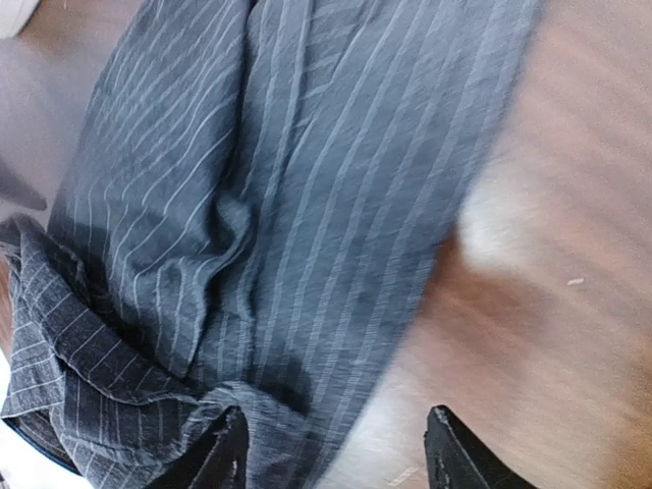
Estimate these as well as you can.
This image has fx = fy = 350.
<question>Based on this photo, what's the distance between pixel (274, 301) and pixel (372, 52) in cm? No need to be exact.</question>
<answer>12 centimetres.</answer>
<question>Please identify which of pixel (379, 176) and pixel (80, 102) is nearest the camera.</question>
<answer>Pixel (379, 176).</answer>
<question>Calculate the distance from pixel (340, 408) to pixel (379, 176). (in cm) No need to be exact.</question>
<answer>10 centimetres.</answer>
